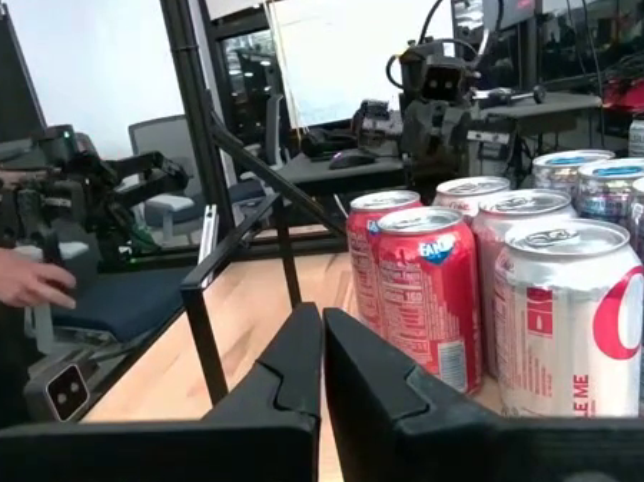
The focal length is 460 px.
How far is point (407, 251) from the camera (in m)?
0.280
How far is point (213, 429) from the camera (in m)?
0.036
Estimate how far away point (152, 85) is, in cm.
350.3
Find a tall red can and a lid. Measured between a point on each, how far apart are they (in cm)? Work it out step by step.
Tall red can: at (371, 206), depth ≈ 35.4 cm
Lid: at (418, 220), depth ≈ 29.7 cm
Offset across the image ≈ 2.4 cm
Depth offset = 35.4 - 29.7 = 5.7 cm
Straight-line distance = √(offset across the image² + depth offset²) = √(2.4² + 5.7²) = 6.2 cm
